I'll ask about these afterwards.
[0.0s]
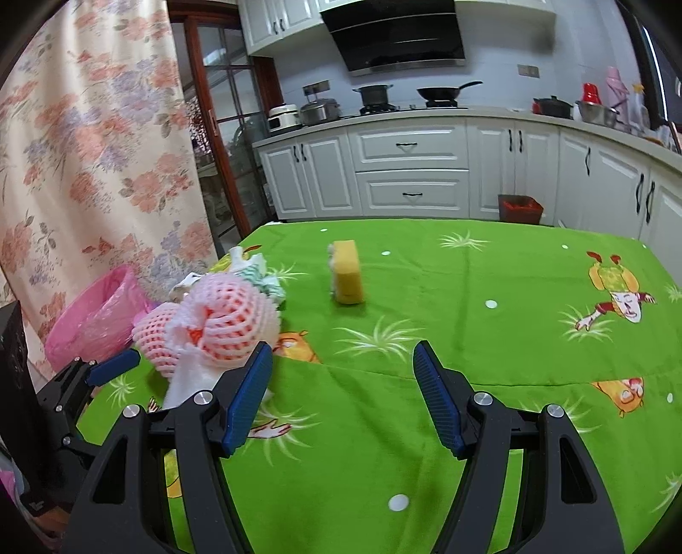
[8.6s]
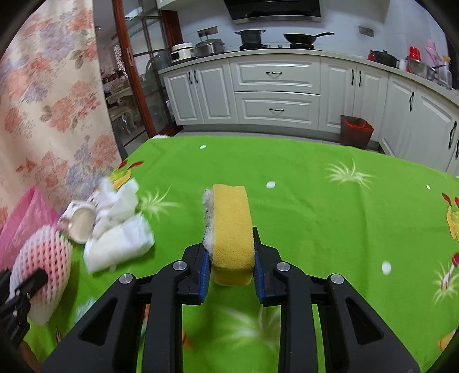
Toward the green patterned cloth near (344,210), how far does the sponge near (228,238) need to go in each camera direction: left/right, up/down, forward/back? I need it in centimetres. Right 12.0 cm, up 0.6 cm, forward 6.0 cm.
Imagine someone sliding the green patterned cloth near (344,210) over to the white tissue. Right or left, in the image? Left.
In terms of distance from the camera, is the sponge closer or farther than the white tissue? Closer.
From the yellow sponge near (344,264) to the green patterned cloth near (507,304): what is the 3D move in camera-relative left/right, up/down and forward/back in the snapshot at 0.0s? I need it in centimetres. Right 16.3 cm, down 4.0 cm, back 2.9 cm.
